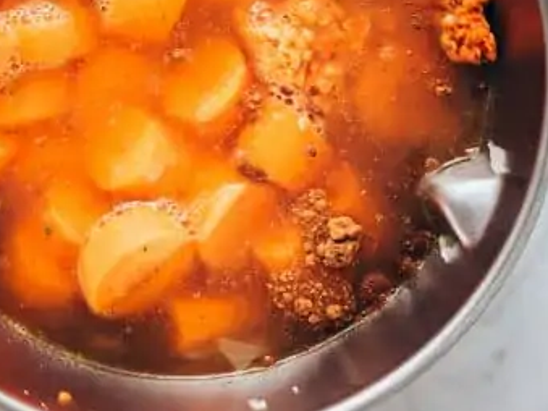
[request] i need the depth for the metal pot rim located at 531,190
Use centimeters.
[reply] 75.4 cm
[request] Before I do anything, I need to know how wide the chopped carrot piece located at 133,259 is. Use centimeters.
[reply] 3.4 cm
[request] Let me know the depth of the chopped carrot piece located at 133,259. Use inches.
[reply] 30.8 in
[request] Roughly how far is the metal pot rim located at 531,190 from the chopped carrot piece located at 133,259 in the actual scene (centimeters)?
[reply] 11.0 cm
